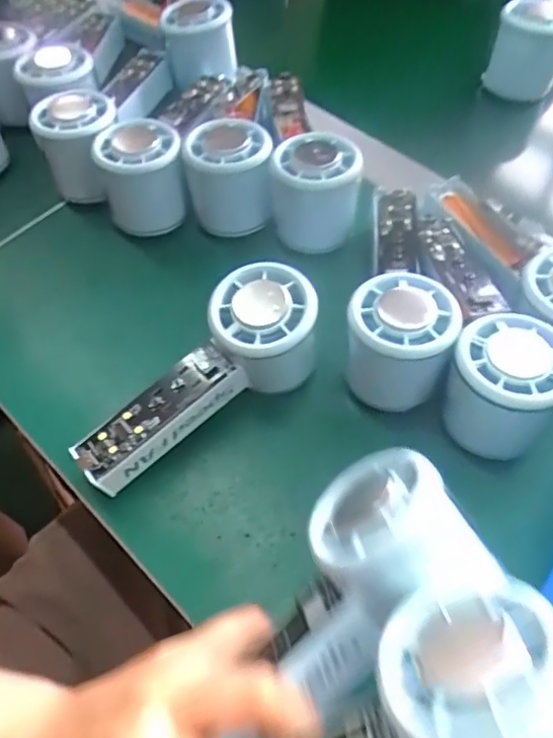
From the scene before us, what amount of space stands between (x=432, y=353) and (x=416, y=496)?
0.334 feet

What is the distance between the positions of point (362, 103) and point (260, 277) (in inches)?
25.95

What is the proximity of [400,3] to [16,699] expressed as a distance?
85.4 centimetres

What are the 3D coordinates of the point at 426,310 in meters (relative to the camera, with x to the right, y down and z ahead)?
(0.078, -0.030, 0.297)

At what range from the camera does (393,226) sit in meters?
0.359

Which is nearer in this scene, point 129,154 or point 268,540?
point 268,540

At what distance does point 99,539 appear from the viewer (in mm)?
476

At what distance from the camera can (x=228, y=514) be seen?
0.310 meters

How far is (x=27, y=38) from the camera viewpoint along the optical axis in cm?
43.1

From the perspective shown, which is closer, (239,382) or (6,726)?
(6,726)

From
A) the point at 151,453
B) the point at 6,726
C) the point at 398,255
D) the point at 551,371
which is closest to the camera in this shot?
the point at 6,726

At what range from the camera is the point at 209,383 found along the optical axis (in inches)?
11.97

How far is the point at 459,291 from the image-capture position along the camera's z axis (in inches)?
12.40

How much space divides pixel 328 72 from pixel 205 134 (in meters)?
0.611

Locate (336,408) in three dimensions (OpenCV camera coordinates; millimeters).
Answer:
(36, 23, 340)

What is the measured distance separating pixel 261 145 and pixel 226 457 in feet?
0.651

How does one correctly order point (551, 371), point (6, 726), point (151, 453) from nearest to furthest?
point (6, 726) < point (551, 371) < point (151, 453)

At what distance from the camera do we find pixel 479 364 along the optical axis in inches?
11.19

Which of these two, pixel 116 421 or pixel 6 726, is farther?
pixel 116 421

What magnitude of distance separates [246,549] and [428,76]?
2.464ft

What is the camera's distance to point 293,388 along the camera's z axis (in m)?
0.340

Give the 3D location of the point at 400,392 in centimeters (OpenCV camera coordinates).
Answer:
(6.8, 1.3, 31.3)

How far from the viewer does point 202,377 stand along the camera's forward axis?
303 millimetres
